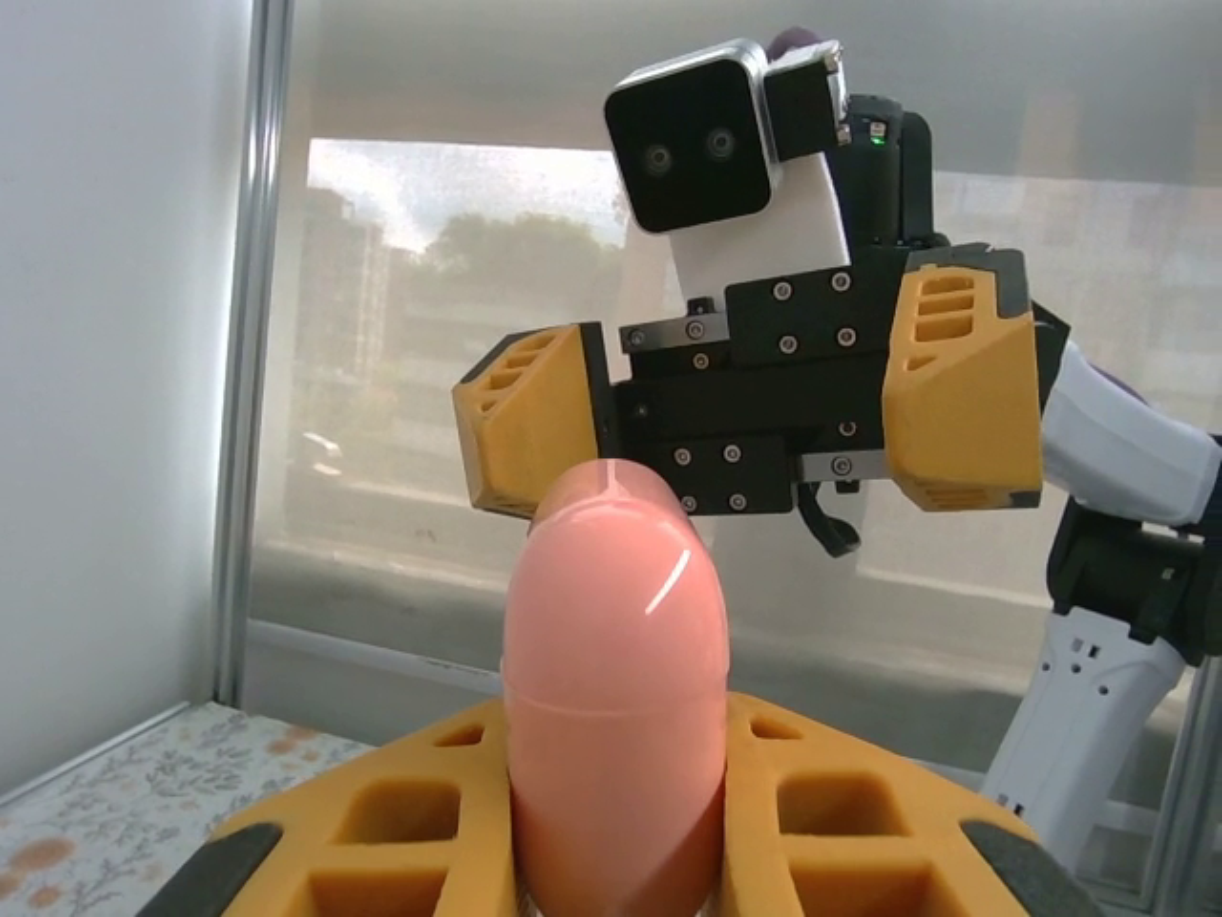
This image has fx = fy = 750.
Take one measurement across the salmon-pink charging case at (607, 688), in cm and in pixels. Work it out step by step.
Actual span ≈ 2.0 cm
Opposite edges: (505, 688), (726, 688)
Apparent span = 726 - 505 = 221 px
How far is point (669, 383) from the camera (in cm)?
23.0
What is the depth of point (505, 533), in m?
0.886
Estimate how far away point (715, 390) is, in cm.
22.4
